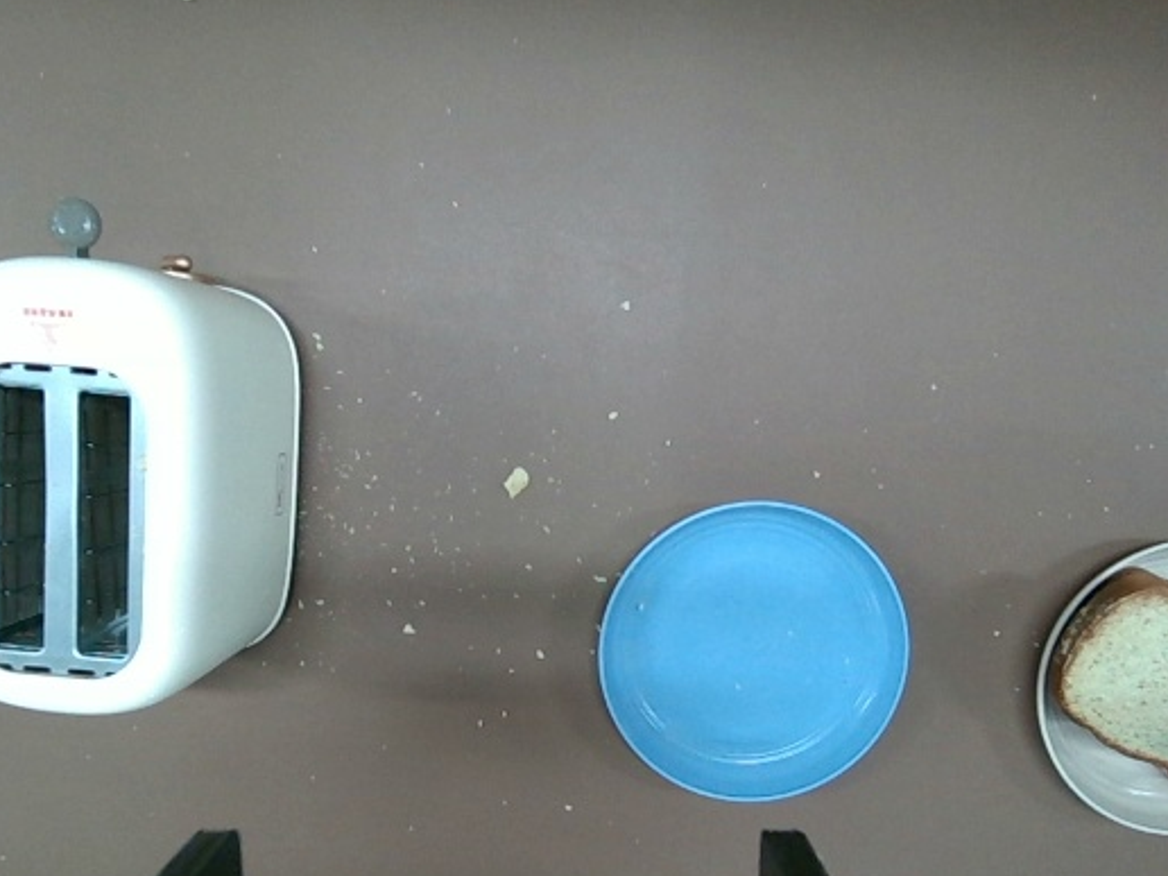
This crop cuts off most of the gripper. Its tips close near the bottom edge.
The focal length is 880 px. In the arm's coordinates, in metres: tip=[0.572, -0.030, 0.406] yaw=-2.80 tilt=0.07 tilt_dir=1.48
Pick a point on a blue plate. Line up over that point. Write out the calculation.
Blue plate: pixel (757, 630)
Going straight down, the gripper lands at: (563, 514)
Offset right in the image ≈ 0.126 m
Offset up in the image ≈ -0.079 m
Image right, in the arm's axes = (cos(yaw), sin(yaw)) = (cos(-2.80), sin(-2.80)) = (-0.942, -0.335)
Image up, in the arm's axes = (-sin(yaw), cos(yaw)) = (0.335, -0.942)
Move = offset right × image right + offset up × image up = 0.126 × (-0.942, -0.335) + (-0.079) × (0.335, -0.942) = (-0.145, 0.032) m
Goal = tip + move = (0.572, -0.030) + (-0.145, 0.032) = (0.427, 0.002) m
Length of the move = √((-0.145)² + 0.032²) = 0.148 m
Already lined up (within 0.02 m)? 0.148 ≥ 0.02, so no
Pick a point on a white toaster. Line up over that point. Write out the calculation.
White toaster: pixel (116, 404)
Going straight down, the gripper lands at: (563, 514)
Offset right in the image ≈ -0.215 m
Offset up in the image ≈ 0.080 m
Image right, in the arm's axes = (cos(yaw), sin(yaw)) = (cos(-2.80), sin(-2.80)) = (-0.942, -0.335)
Image up, in the arm's axes = (-sin(yaw), cos(yaw)) = (0.335, -0.942)
Move = offset right × image right + offset up × image up = -0.215 × (-0.942, -0.335) + 0.080 × (0.335, -0.942) = (0.229, -0.003) m
Goal = tip + move = (0.572, -0.030) + (0.229, -0.003) = (0.801, -0.033) m
Length of the move = √(0.229² + (-0.003)²) = 0.229 m
Already lined up (within 0.02 m)? 0.229 ≥ 0.02, so no
